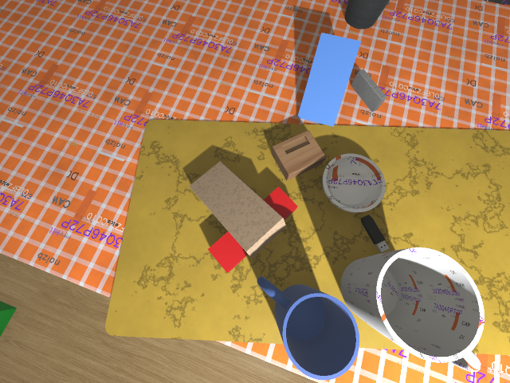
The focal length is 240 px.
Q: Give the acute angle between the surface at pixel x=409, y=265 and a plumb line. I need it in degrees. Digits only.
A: 4
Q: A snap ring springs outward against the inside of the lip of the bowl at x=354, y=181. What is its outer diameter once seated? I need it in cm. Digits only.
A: 7.6
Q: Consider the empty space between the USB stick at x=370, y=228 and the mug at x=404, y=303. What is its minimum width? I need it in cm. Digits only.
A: 1.1
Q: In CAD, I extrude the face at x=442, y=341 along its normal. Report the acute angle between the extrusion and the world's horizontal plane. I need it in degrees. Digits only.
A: 2
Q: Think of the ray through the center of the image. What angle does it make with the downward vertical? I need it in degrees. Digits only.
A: 17
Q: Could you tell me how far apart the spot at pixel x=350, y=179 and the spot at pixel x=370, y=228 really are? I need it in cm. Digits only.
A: 7.5
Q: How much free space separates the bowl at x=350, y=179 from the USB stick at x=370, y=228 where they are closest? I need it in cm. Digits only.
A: 1.0
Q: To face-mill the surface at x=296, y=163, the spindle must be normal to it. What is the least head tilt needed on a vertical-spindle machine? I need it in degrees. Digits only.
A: 0
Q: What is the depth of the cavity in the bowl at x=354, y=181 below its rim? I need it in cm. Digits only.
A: 1.8
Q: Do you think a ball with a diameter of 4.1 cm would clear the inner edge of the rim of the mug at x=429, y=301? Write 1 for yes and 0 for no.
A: 1
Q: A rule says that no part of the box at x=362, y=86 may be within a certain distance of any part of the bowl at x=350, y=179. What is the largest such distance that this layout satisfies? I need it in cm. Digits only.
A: 9.8
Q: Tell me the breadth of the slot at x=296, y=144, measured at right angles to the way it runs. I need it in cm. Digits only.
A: 1.5
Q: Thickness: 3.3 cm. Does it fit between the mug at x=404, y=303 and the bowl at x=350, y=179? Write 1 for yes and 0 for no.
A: 1
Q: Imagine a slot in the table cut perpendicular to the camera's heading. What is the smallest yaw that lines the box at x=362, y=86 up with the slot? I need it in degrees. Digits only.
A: 62
